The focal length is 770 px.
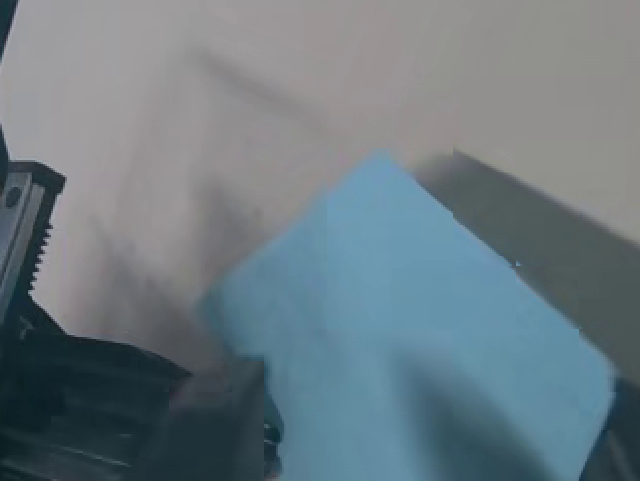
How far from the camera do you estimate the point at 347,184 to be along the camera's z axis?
0.434 feet

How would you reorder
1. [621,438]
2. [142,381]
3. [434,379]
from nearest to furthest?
[621,438]
[434,379]
[142,381]

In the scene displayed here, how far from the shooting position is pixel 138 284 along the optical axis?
0.259 meters

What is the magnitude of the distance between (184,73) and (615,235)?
0.645ft

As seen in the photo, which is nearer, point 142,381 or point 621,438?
point 621,438

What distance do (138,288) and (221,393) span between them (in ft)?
0.611

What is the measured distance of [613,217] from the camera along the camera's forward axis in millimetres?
103

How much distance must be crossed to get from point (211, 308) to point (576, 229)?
0.350 ft

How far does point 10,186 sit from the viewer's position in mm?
202

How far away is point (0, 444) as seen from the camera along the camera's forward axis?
0.607 feet

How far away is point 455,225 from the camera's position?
0.106 metres

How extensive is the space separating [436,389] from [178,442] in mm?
38

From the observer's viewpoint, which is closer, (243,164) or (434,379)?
(434,379)

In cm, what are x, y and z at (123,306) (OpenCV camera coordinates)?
(-6.8, 2.3, 26.7)

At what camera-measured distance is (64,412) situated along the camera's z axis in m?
0.180

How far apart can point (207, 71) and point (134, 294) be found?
0.078 meters

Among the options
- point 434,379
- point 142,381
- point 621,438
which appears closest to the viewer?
point 621,438

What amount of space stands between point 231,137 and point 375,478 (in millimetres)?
135

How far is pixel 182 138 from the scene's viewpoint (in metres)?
0.257

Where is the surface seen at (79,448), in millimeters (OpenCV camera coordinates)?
(-56, 48, 176)

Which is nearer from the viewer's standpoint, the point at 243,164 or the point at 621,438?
the point at 621,438

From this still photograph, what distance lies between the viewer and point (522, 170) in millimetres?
121

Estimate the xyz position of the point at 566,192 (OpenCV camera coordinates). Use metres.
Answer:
(0.036, -0.007, 0.112)
